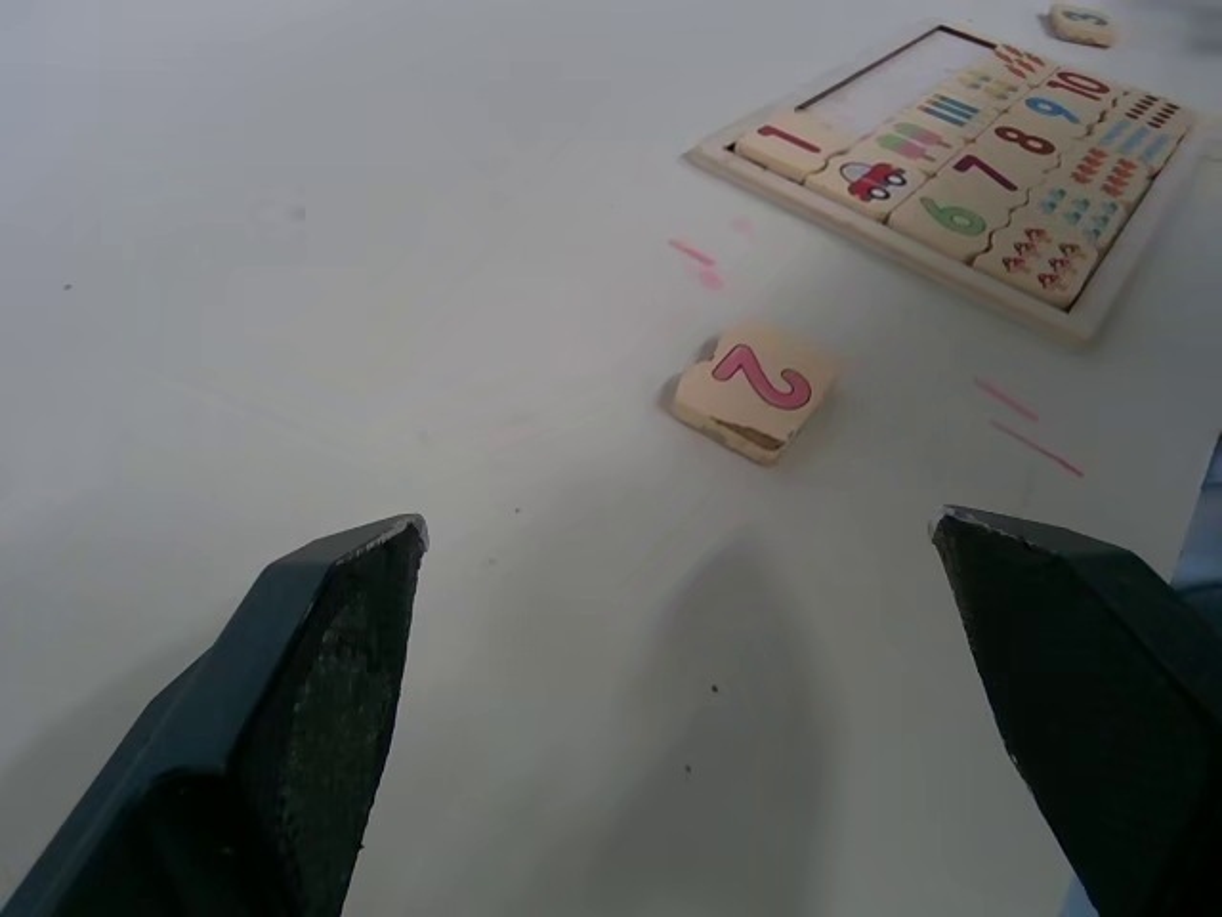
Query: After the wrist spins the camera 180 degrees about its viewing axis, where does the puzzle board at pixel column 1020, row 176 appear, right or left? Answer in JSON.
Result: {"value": "left"}
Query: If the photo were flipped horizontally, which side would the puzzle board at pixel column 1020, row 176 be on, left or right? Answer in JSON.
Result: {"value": "left"}
